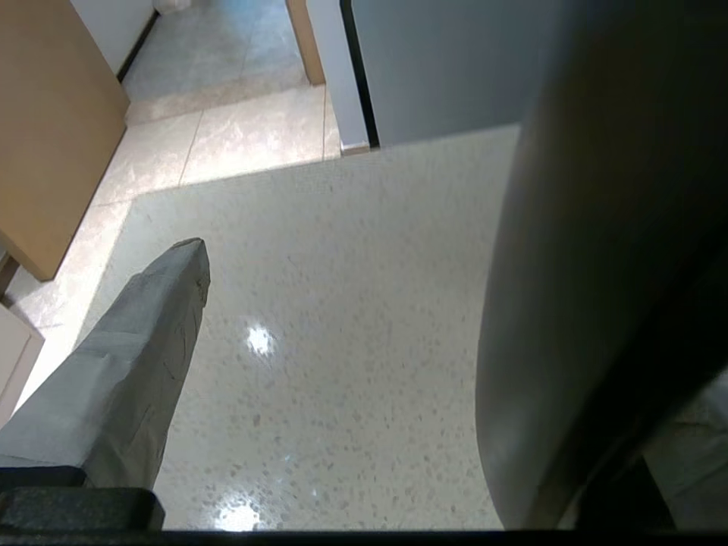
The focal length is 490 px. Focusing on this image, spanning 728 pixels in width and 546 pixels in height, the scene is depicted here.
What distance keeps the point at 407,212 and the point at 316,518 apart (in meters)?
0.201

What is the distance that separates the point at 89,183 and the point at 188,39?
4.992 feet

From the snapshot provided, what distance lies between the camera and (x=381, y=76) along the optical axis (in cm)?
137.9

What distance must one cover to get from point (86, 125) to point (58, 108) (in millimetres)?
182

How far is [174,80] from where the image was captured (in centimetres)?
278.0

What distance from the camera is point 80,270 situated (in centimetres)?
182.3

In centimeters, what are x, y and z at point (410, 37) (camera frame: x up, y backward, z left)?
(62.2, -131.1, -11.9)

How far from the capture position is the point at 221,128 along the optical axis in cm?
232.1

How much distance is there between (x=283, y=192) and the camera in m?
0.385

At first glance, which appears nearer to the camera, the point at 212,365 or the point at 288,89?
the point at 212,365

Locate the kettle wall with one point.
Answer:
(617, 266)

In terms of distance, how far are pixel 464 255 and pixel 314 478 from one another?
0.157 metres

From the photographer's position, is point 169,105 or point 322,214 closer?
point 322,214

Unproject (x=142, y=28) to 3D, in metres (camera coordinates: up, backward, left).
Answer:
(1.632, -3.219, 1.482)

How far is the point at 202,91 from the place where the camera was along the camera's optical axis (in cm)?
262.4

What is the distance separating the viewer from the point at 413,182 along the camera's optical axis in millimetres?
360

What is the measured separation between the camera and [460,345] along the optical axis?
26.8 centimetres

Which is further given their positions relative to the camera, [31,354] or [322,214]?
[31,354]
